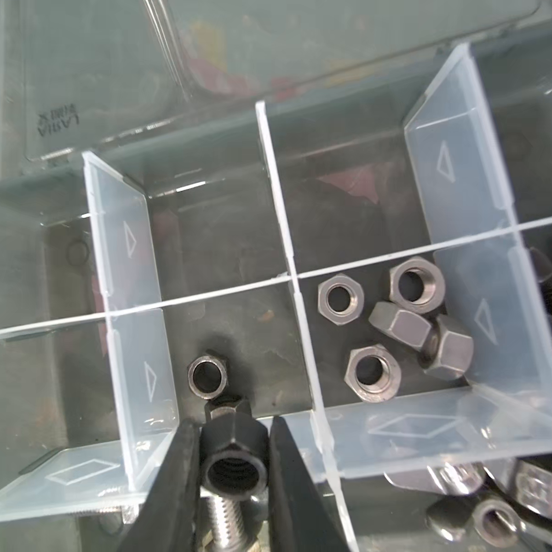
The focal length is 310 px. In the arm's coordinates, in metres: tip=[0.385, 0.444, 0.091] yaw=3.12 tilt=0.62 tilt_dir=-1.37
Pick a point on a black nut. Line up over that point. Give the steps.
Black nut: at (234, 470)
Spot straight below the gripper: (230, 440)
Error right in the picture ≈ 0.002 m
Error up in the picture ≈ -0.005 m
Picture right, in the arm's axes = (cos(yaw), sin(yaw)) = (cos(3.12), sin(3.12)) = (-1.000, 0.022)
Picture up, in the arm's axes = (-sin(yaw), cos(yaw)) = (-0.022, -1.000)
Move = error right × picture right + error up × picture up = 0.002 × (-1.000, 0.022) + (-0.005) × (-0.022, -1.000) = (-0.002, 0.005) m
New position = tip + move = (0.385, 0.444) + (-0.002, 0.005) = (0.383, 0.449) m
Length of the move = √((-0.002)² + 0.005²) = 0.005 m
Already lined up (within 0.02 m)? 0.005 < 0.02, so yes
